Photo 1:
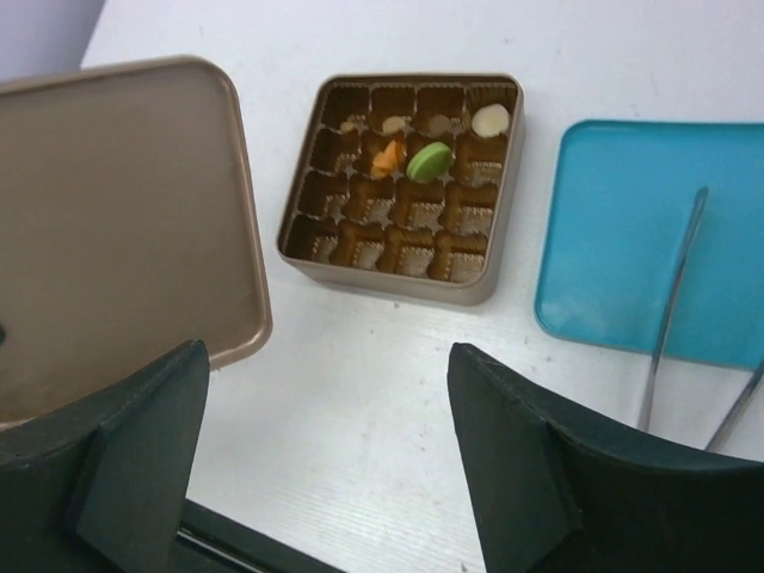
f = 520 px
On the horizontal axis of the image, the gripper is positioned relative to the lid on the right.
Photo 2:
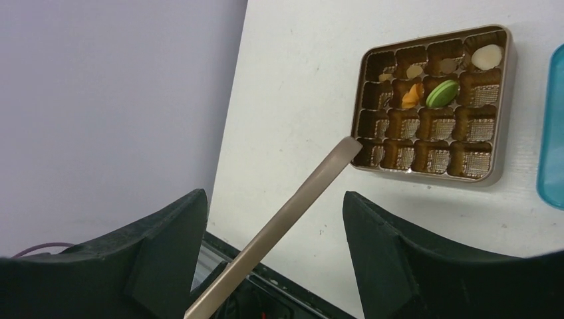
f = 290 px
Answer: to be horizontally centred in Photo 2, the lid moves left.
